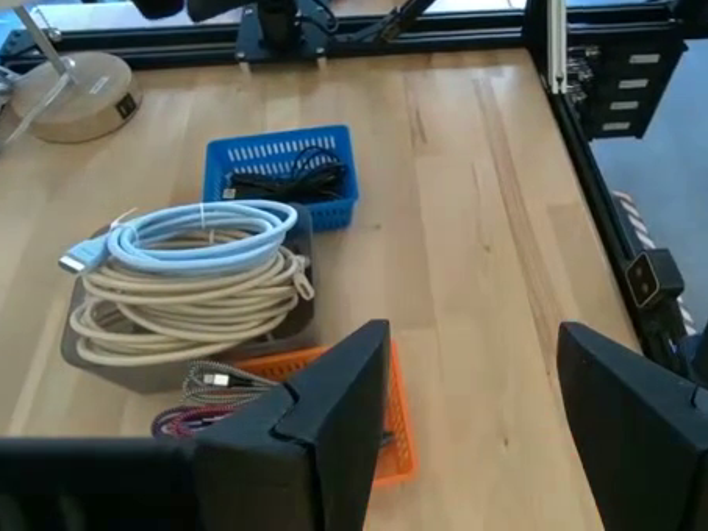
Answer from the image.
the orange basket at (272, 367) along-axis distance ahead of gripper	257 millimetres
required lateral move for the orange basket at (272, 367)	left
